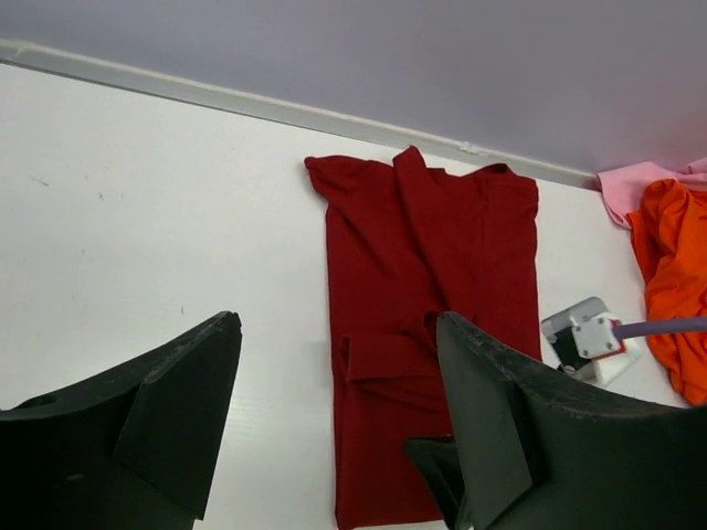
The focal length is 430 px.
How far is the point at <33, 130> from me, looking through this camera?
(A) 16.9 inches (B) 33.3 inches
Answer: A
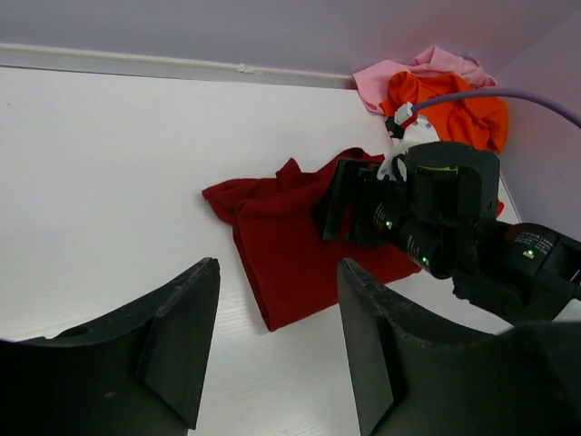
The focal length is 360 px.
How far is the point at <64, 252> from me, looking through this camera?
(A) 14.5 inches (B) 26.5 inches (C) 48.6 inches
Answer: A
